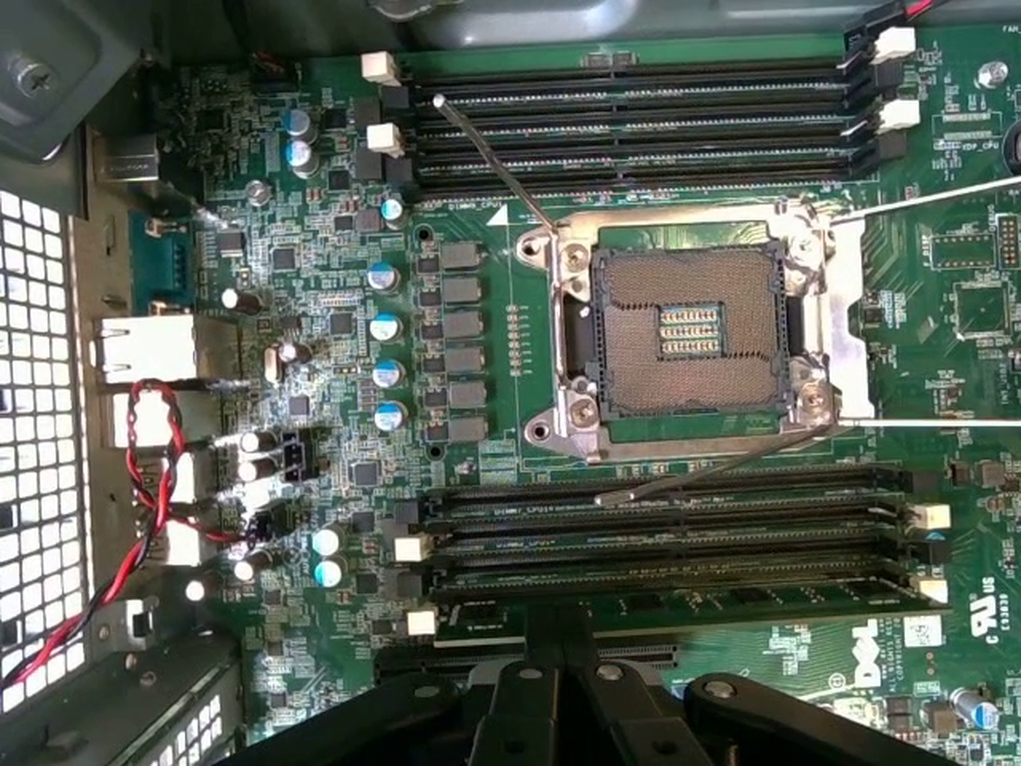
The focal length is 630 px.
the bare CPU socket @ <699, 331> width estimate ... 5.8 centimetres.
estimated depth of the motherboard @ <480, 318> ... 18.9 centimetres.
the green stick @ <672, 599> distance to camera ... 18.1 centimetres.
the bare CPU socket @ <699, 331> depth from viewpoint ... 19.2 centimetres.
